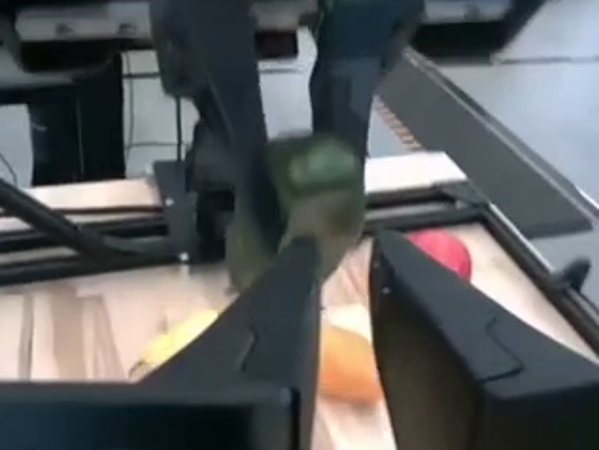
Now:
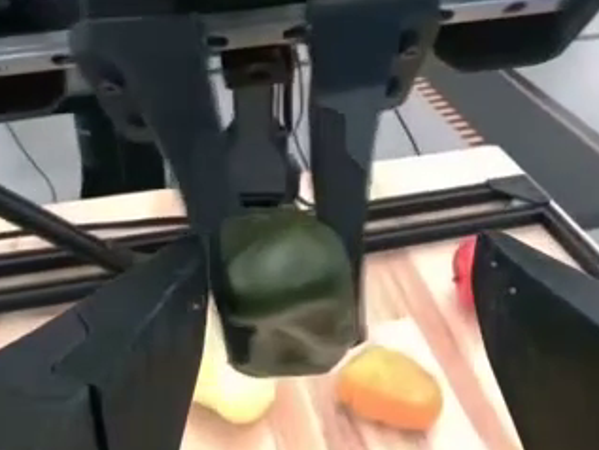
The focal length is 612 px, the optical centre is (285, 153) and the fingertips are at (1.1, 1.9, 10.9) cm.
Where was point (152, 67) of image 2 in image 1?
[210, 34]
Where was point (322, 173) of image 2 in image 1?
[332, 122]
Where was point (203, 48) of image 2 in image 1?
[249, 22]
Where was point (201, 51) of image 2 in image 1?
[245, 27]
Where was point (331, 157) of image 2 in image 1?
[339, 112]
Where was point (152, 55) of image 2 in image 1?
[211, 26]
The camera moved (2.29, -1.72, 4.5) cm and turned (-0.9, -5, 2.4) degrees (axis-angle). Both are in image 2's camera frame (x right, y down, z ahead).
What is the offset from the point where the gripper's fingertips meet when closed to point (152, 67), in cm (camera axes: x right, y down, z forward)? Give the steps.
Match in image 1: (210, 34)
Lens distortion: small
Without the rotation = (210, 34) rotated by (0.9, 5, -2.4) degrees = (259, 27)
Shift in x = 259 - 152 = 107 px
Pixels from centre = 259 - 285 = -26 px
Depth = (focal length × move right - pixels from centre × move ahead) / shift = (612 × 2.29 - (-26) × 4.5) / 107 = (1401.48 - (-117)) / 107 = 1518.48 / 107 = 14.2 cm
Right of the camera = (x - centre x) × depth / focal length = (152 - 285) × 14.2 / 612 = -3.1 cm
Down from the camera = (y - centre y) × depth / focal length = (67 - 153) × 14.2 / 612 = -2.0 cm
Offset = (right, down, depth) - fingertips = (-3.1, -2.0, 14.2) - (1.1, 1.9, 10.9) = (-4.2, -3.9, 3.3) cm
Between the fingers? no
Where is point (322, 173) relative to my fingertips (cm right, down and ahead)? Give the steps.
Match in image 1: (332, 122)
Lens distortion: small
Without the rotation = (332, 122) rotated by (0.9, 5, -2.4) degrees = (385, 109)
Shift in y = 109 - 173 = -64 px
Pixels from centre = 109 - 153 = -44 px
Depth = (focal length × move down - pixels from centre × move ahead) / shift = (612 × (-1.72) - (-44) × 4.5) / (-64) = (-1052.64 - (-198)) / (-64) = -854.64 / (-64) = 13.4 cm
Right of the camera = (x - centre x) × depth / focal length = (322 - 285) × 13.4 / 612 = 0.8 cm
Down from the camera = (y - centre y) × depth / focal length = (173 - 153) × 13.4 / 612 = 0.4 cm
Offset = (right, down, depth) - fingertips = (0.8, 0.4, 13.4) - (1.1, 1.9, 10.9) = (-0.3, -1.5, 2.5) cm
Between the fingers? no
